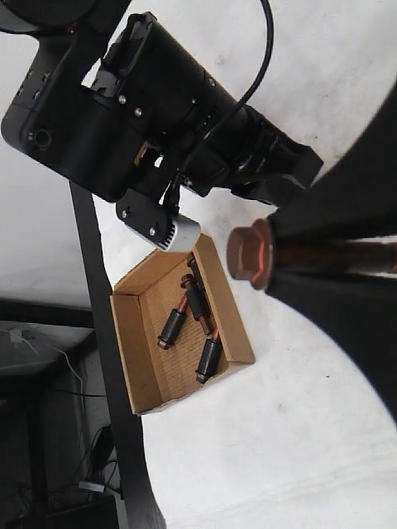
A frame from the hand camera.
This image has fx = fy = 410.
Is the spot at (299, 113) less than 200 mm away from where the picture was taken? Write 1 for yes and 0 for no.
0

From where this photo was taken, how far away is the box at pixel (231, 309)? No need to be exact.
around 410 mm

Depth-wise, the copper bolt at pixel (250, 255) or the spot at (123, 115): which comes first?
the copper bolt at pixel (250, 255)

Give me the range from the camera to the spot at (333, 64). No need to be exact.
around 387 mm

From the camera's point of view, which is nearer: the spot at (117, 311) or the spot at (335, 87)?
the spot at (335, 87)

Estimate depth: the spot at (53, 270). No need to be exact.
around 1358 mm

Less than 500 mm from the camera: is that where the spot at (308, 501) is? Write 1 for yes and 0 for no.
1

